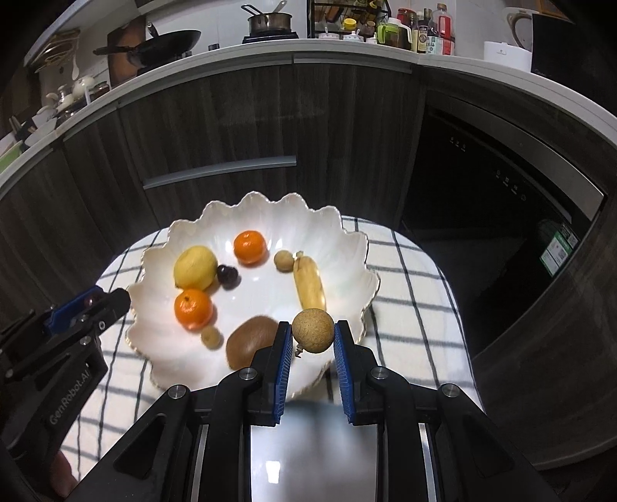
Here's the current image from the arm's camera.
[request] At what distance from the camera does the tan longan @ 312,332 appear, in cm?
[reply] 11.2 cm or so.
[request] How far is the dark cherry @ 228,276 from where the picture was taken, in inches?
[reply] Roughly 11.2 in.
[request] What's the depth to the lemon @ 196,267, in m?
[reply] Somewhere near 0.259 m.
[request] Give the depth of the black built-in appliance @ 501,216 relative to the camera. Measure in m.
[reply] The camera is 0.367 m from the black built-in appliance @ 501,216.
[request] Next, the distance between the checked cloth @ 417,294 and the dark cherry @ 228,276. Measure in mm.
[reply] Straight line: 245 mm.
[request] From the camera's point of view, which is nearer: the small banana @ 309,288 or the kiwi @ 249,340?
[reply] The kiwi, I think.
